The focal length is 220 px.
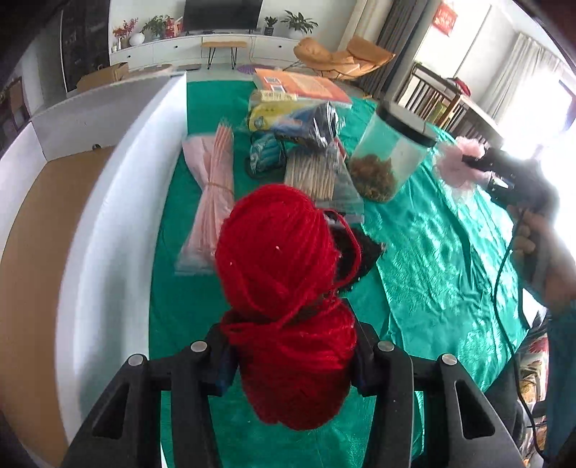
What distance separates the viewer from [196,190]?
24.6 cm

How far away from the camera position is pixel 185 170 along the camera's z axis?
10.15 inches

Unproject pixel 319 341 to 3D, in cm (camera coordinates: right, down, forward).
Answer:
(1.1, 3.4, 7.7)

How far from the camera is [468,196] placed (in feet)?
0.707

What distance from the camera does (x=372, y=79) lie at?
1.990m

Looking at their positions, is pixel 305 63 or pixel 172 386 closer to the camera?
pixel 172 386

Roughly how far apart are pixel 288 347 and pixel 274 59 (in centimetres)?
293.5

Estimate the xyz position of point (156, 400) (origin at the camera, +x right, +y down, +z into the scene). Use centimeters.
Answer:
(-5.1, 5.7, 5.8)

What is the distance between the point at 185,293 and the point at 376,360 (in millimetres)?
175

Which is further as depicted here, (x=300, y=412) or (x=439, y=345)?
(x=439, y=345)

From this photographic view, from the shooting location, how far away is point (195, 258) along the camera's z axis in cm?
18.9

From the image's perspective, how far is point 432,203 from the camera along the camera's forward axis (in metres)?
0.346

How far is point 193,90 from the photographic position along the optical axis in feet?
1.243

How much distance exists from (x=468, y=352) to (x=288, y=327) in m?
0.306

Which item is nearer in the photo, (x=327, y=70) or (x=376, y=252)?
(x=376, y=252)

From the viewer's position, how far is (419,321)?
0.225 m

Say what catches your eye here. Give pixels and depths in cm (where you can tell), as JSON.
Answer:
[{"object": "white foam wall", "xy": [119, 202]}, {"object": "black lid", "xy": [406, 124], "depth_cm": 20.8}, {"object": "green cloth", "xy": [432, 259], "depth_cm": 27.8}]

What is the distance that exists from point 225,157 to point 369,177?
18.7 cm
